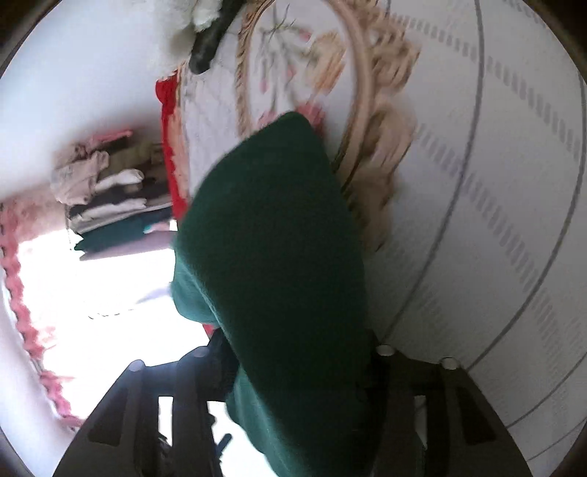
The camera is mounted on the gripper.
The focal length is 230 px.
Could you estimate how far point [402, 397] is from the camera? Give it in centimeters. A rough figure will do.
5 centimetres.
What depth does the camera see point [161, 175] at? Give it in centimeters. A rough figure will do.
154 centimetres.
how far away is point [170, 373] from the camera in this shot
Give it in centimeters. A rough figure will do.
7 centimetres.
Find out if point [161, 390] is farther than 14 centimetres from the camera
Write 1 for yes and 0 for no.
0
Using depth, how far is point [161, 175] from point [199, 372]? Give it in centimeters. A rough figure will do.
191 centimetres.
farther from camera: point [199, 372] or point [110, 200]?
Point [110, 200].
